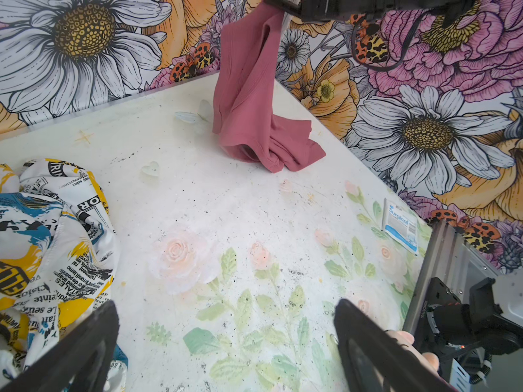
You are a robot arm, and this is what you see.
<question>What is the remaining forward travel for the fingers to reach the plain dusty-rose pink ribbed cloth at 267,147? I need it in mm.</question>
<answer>366</answer>
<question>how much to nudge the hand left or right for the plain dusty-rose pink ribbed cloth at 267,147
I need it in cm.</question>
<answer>right: 8.1</answer>
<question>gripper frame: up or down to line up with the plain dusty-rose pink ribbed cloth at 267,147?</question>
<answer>down</answer>
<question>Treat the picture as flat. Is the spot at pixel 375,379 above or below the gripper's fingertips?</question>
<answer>below</answer>
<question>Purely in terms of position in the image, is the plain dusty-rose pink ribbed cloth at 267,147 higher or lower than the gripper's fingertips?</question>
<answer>higher</answer>
